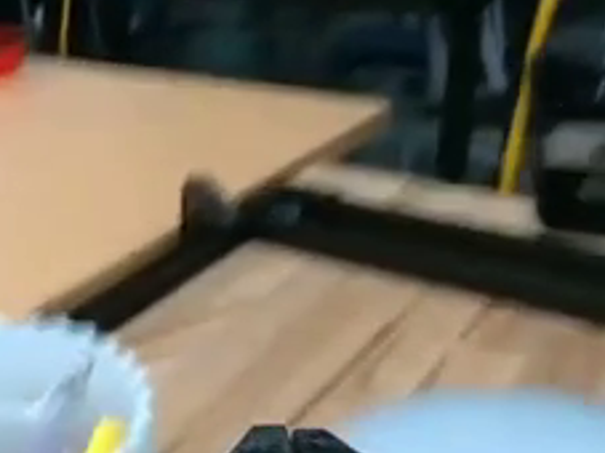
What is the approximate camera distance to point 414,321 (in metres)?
0.559

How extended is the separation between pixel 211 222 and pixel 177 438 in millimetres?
245

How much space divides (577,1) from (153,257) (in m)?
0.547

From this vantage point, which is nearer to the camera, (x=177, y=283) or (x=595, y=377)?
(x=595, y=377)

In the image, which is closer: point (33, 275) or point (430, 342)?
point (430, 342)

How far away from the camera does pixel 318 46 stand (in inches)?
99.34

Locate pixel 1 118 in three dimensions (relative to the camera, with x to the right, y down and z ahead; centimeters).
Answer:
(-36.3, -13.0, 101.8)

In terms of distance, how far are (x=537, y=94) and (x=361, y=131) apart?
735 millimetres

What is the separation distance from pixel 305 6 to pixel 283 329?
5.415 ft

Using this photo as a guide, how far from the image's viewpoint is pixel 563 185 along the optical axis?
10.16 inches

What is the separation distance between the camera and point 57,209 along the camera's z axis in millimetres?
749

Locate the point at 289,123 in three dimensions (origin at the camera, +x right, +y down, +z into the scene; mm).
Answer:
(-19, -112, 981)

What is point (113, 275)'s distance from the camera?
24.50 inches

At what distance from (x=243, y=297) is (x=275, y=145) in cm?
35.1

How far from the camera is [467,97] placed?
2.315m

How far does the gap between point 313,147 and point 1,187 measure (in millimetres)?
313

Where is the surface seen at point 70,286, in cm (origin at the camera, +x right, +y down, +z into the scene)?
(-16.8, 4.3, 60.8)

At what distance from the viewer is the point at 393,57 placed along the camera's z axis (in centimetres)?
279.6

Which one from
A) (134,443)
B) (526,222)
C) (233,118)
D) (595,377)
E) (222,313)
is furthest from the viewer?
(233,118)

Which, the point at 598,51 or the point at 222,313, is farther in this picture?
the point at 222,313

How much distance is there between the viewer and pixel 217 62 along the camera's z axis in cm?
235.7

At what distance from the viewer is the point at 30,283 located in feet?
2.011

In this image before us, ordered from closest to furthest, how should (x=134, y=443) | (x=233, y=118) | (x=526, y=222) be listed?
1. (x=134, y=443)
2. (x=526, y=222)
3. (x=233, y=118)
